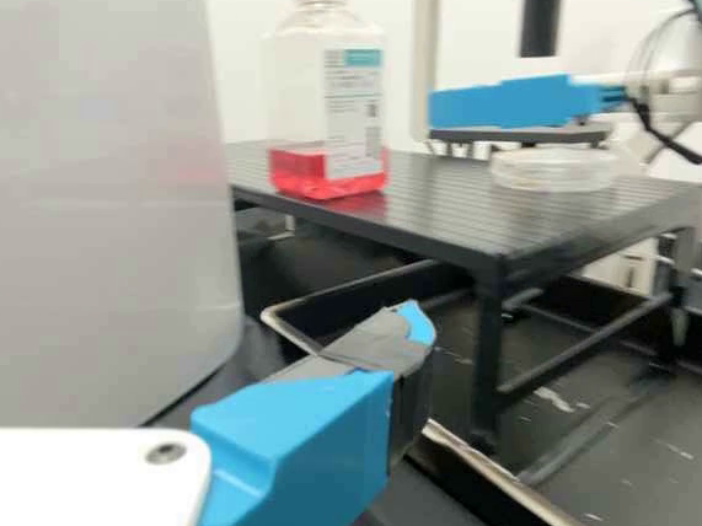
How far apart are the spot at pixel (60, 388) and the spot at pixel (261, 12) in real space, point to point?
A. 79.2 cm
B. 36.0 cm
A
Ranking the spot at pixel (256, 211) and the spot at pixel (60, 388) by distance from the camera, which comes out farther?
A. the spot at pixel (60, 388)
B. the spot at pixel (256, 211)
B
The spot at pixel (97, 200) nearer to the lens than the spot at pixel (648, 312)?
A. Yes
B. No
A
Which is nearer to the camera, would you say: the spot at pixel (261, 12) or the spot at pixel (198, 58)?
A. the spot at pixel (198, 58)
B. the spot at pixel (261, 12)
A
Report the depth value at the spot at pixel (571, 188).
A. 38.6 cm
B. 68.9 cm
A
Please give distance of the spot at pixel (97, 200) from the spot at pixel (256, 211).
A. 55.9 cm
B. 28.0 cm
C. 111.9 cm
A
